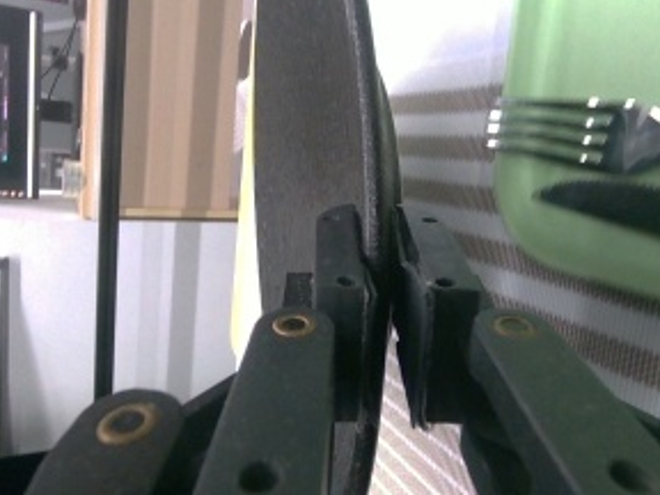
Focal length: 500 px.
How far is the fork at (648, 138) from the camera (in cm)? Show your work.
True size ≈ 2.0 cm
Edges: (647, 168), (651, 106)
Apparent size = √((651 - 647)² + (168 - 106)²) = 62 px
Depth = focal length × true size / apparent size = 500 × 2.0 / 62 = 16.1 cm
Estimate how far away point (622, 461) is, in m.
0.048
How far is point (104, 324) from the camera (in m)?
1.127
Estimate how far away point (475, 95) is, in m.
0.231
